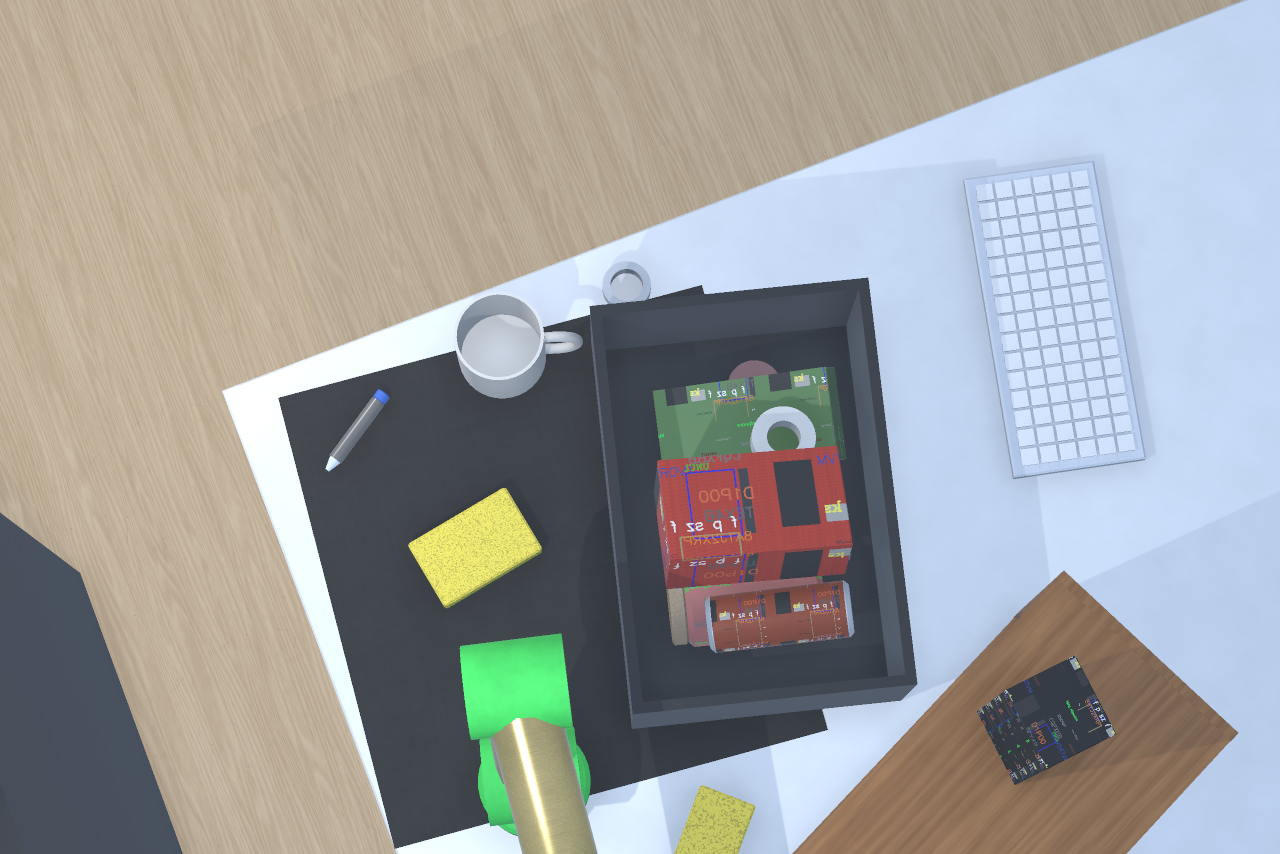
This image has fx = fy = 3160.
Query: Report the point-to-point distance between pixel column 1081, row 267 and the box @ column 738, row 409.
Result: About 0.38 m.
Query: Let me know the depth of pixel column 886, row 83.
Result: About 3.87 m.
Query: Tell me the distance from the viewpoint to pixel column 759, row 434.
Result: About 2.97 m.
